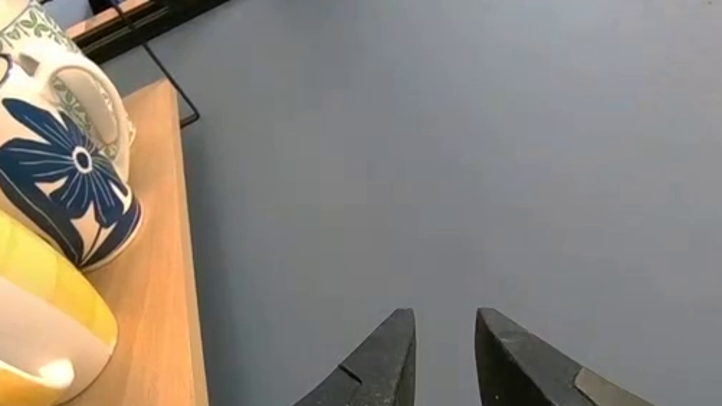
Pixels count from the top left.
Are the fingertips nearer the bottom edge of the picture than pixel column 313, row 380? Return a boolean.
false
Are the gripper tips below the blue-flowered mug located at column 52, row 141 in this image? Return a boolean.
true
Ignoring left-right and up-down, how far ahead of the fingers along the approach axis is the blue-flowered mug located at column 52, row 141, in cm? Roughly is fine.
about 15 centimeters
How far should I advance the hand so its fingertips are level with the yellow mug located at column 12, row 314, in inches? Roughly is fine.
about 3 inches
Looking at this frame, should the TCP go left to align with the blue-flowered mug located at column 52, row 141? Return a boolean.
true
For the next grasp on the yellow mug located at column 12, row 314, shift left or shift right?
left
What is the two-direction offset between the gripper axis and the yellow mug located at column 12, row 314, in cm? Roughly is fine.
left: 18 centimeters / down: 4 centimeters
